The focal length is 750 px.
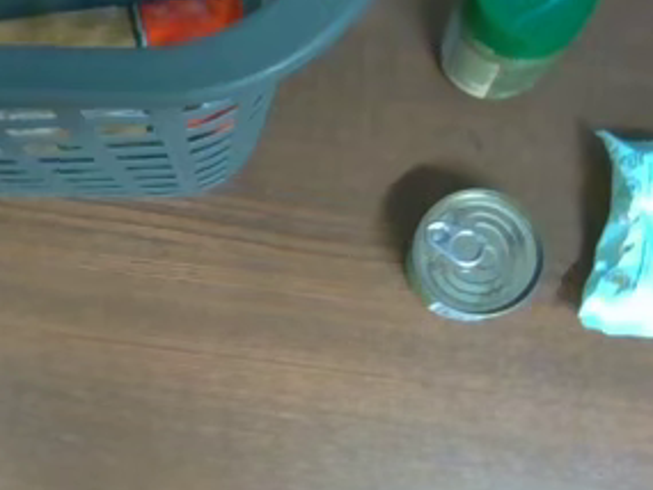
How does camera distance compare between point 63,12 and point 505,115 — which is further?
point 505,115

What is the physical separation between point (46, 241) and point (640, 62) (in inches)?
15.82

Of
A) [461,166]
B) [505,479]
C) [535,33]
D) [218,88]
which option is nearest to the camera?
[218,88]

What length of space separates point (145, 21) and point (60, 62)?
252 millimetres

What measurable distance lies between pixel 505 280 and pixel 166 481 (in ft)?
0.779

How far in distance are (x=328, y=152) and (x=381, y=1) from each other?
4.35 inches

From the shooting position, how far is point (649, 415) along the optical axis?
48.2cm

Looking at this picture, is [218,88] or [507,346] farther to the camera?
[507,346]

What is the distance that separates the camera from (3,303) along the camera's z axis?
45.5cm

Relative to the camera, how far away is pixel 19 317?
1.490 ft

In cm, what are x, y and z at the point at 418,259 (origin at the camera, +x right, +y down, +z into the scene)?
(5.2, 1.0, 45.7)

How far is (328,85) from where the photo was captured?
506 mm

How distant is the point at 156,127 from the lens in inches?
11.21

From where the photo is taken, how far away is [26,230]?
1.529ft

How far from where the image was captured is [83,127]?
28.1 centimetres

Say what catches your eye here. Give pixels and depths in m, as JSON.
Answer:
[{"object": "tin can", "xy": [475, 257], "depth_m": 0.460}, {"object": "green-lidded jar", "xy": [521, 10], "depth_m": 0.433}]

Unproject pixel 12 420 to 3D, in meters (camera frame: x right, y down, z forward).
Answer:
(-0.199, 0.111, 0.441)

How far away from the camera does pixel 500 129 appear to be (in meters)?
0.511
